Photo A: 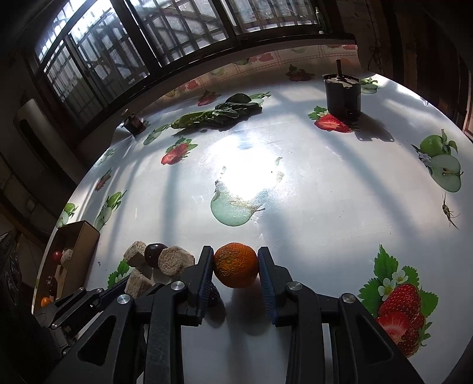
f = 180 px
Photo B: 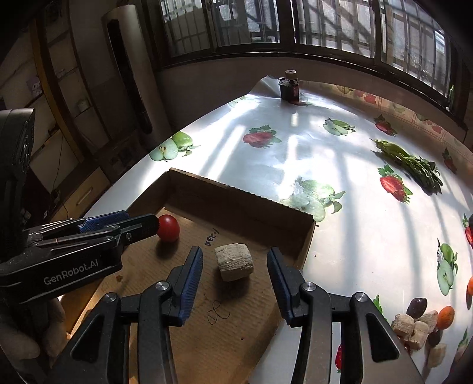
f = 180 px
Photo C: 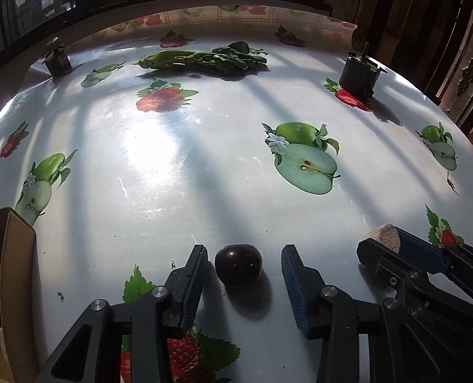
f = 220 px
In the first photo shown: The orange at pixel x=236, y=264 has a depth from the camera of 10.9 cm.
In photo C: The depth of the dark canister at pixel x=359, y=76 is 25.3 cm.
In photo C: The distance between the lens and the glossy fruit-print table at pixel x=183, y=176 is 16.3 cm.
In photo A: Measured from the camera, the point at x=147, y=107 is 56.3 cm away.
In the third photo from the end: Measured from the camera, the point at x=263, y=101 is 32.8 cm away.
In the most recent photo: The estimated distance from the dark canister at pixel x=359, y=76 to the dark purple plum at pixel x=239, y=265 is 31.8 cm.
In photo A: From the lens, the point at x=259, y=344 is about 9.9 cm away.
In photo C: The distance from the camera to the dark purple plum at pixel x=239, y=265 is 10.6 cm.
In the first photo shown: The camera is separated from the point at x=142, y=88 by 103.0 cm.
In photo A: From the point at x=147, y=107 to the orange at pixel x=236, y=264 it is 69.0 cm.
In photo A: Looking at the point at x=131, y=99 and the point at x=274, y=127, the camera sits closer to the point at x=274, y=127.
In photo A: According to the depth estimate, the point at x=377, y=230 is 11.4 cm from the camera.
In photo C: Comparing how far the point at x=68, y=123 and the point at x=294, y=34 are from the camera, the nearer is the point at x=68, y=123.
